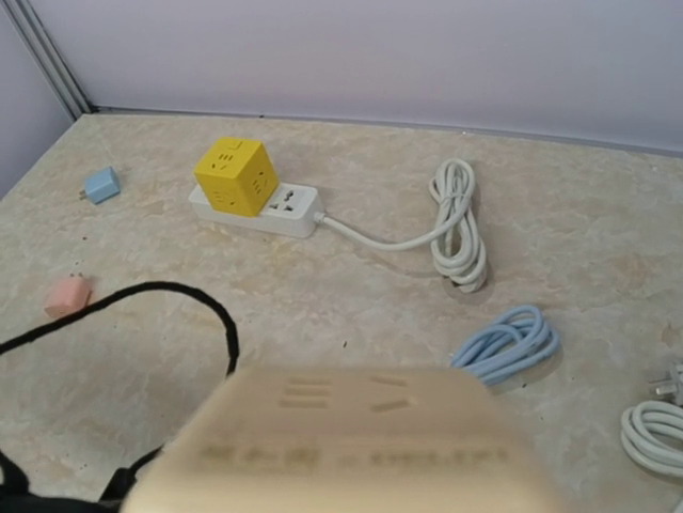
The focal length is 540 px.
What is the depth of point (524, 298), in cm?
47.5
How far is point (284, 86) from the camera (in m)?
0.74
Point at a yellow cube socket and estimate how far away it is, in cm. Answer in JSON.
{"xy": [236, 175], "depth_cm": 53.4}
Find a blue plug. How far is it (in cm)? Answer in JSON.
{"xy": [102, 186], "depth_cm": 70.4}
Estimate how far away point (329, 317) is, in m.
0.51
